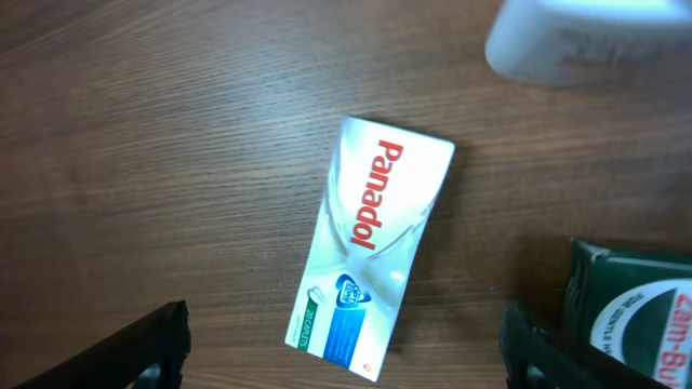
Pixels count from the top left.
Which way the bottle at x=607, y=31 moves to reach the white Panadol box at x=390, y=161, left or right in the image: left.
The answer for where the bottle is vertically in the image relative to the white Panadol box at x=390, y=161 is up.
